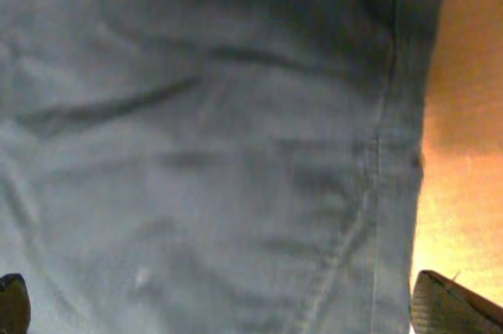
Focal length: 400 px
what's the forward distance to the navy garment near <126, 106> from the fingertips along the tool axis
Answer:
7.3 centimetres
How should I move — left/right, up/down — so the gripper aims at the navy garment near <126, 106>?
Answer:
left: 3.4 centimetres, then up: 2.7 centimetres
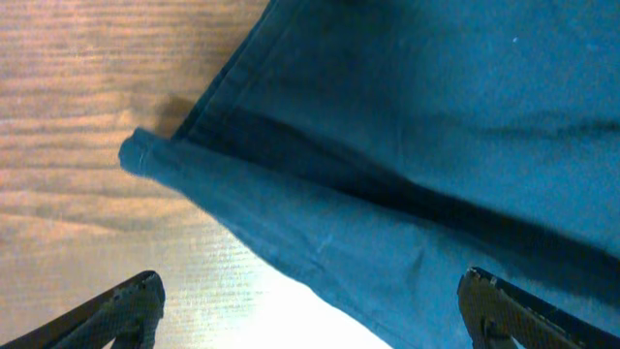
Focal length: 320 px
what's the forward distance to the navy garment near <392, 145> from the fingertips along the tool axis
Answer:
10.7 centimetres
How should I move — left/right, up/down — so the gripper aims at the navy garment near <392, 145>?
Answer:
right: 4.9 centimetres, then up: 0.4 centimetres
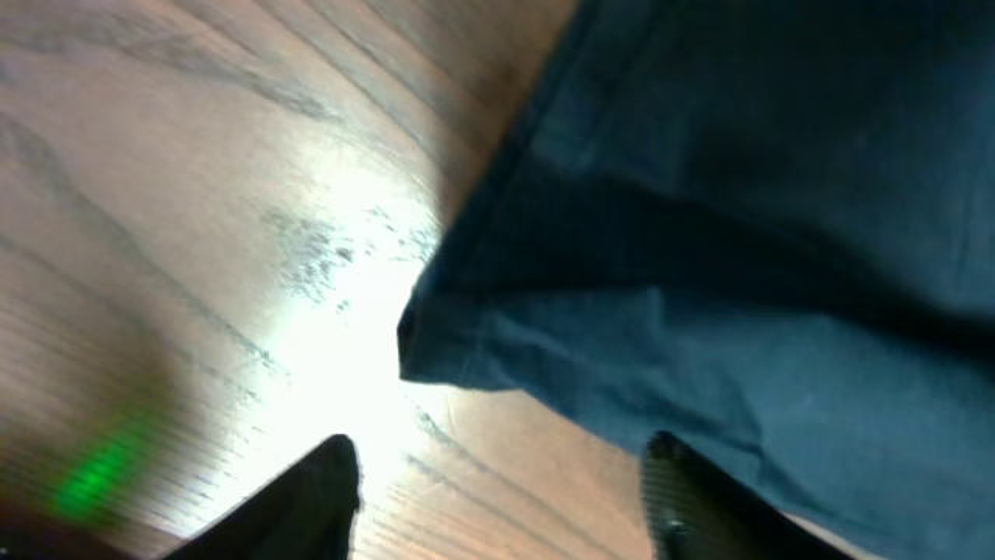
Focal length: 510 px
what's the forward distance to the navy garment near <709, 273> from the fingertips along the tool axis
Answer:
5.1 centimetres
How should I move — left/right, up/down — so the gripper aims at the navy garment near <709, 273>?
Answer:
right: 5.6 centimetres, then up: 1.5 centimetres
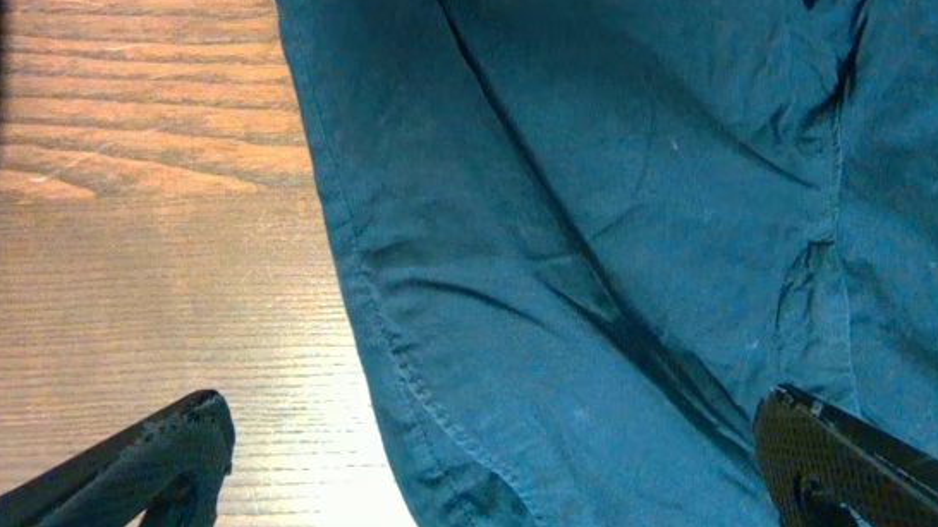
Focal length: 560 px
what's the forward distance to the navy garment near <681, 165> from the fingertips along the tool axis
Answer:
19.6 centimetres
